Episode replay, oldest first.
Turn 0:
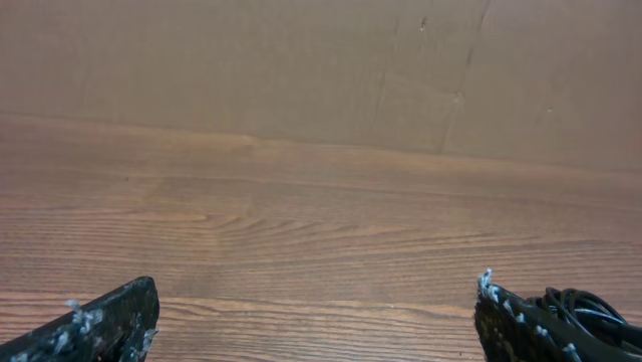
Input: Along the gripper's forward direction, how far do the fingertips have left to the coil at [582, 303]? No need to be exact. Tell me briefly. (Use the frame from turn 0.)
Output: The coil at [582, 303]: 153 mm.
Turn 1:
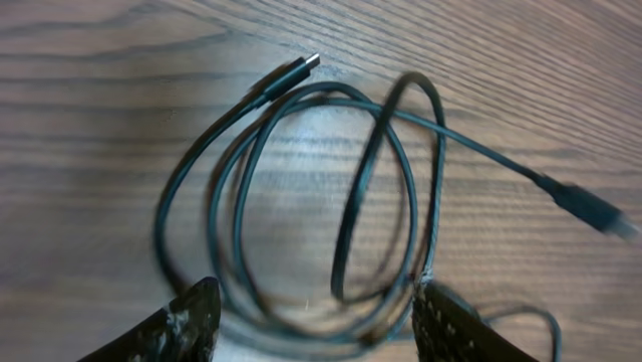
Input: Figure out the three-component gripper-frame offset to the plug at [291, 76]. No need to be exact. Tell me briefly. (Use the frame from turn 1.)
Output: Shift 14 mm to the left, 48 mm up and 91 mm forward.
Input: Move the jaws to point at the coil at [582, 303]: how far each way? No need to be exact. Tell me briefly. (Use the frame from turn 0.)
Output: Translate 247 mm to the right and 165 mm down.
